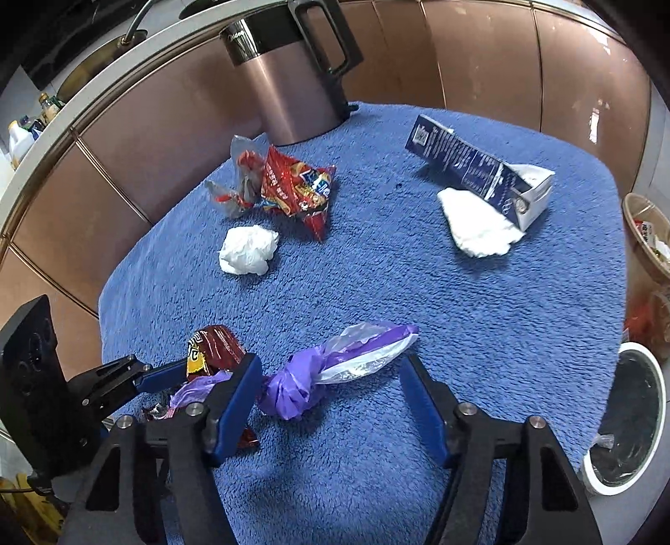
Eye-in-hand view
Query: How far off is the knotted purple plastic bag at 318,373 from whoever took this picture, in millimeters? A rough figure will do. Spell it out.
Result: one hundred twenty-six millimetres
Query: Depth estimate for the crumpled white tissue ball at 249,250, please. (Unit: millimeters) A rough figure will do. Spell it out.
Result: one hundred ninety-six millimetres
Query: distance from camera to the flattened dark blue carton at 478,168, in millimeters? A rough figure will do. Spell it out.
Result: one hundred sixty-three millimetres
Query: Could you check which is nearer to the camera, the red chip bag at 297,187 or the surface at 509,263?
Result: the surface at 509,263
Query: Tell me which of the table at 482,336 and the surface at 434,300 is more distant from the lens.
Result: the surface at 434,300
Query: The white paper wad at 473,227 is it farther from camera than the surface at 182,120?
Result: no
